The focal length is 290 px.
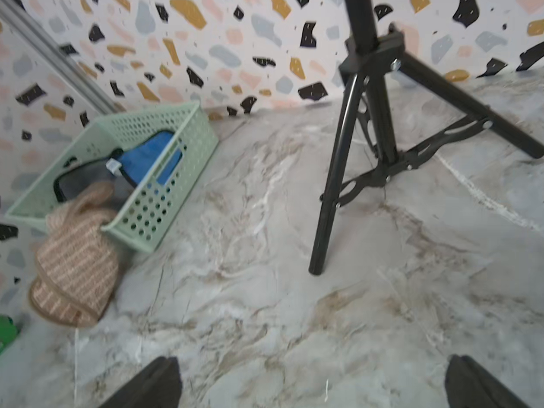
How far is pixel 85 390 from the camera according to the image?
39.2 centimetres

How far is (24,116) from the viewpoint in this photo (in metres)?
0.674

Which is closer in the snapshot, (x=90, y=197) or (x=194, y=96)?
(x=90, y=197)

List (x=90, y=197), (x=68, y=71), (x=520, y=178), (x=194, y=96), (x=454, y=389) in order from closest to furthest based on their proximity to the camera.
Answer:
(x=454, y=389), (x=520, y=178), (x=90, y=197), (x=194, y=96), (x=68, y=71)

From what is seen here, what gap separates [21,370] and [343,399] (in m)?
0.475

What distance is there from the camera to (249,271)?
377 millimetres

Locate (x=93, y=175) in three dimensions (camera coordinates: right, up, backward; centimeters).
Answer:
(-35.8, 5.5, -65.7)

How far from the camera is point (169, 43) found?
57.9cm

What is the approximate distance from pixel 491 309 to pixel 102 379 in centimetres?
44.2

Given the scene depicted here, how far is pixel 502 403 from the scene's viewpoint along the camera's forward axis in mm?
65

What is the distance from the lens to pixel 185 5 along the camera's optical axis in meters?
0.508

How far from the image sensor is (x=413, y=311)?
0.841 feet

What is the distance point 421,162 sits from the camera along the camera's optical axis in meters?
0.316

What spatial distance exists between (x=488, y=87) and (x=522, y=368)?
13.01 inches

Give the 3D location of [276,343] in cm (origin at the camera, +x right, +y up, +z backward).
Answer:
(0.7, -13.6, -30.7)

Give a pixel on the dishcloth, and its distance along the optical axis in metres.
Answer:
[75,262], 0.439 metres

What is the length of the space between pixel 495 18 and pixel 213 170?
1.569 feet

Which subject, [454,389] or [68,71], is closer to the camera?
[454,389]
